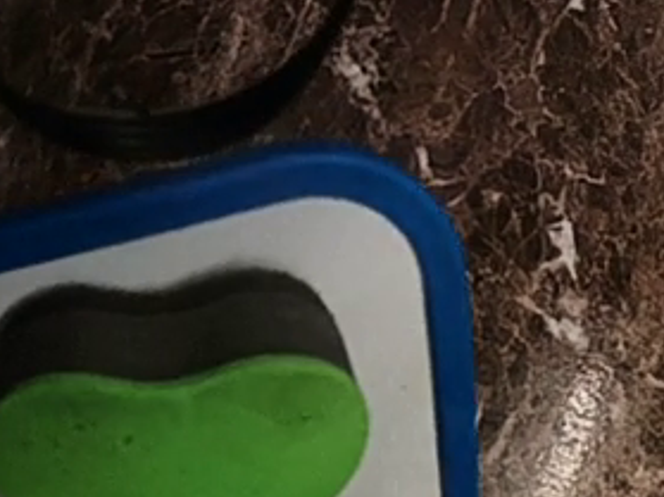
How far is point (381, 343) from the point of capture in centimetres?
10.4

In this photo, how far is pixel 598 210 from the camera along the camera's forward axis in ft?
0.900

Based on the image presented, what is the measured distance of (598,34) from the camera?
29.4 centimetres

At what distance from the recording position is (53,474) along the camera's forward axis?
0.074 metres

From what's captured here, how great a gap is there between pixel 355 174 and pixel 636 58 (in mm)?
238

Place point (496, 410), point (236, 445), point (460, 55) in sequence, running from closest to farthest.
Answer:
point (236, 445)
point (496, 410)
point (460, 55)

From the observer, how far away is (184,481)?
77 millimetres

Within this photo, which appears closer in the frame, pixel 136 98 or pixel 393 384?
pixel 393 384

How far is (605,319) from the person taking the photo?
26.4cm

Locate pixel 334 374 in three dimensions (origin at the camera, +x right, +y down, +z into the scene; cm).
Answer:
(0.0, 1.2, 7.6)

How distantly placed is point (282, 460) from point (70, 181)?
0.200 metres

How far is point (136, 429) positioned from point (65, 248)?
0.99 inches

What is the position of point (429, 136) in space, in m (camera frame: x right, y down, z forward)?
(0.033, -0.037, 0.275)

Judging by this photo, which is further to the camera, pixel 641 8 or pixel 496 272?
pixel 641 8

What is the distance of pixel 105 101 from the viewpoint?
26.7 cm

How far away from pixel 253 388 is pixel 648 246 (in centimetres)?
23.1

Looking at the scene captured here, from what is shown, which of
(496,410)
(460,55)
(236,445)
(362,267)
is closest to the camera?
(236,445)

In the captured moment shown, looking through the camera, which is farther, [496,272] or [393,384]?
[496,272]

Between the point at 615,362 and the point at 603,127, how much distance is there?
0.083 m

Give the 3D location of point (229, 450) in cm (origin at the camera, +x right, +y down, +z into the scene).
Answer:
(-0.9, 1.9, 7.7)

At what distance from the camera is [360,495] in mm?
114

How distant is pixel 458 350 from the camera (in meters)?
0.107

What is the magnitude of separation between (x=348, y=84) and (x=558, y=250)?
0.091 m
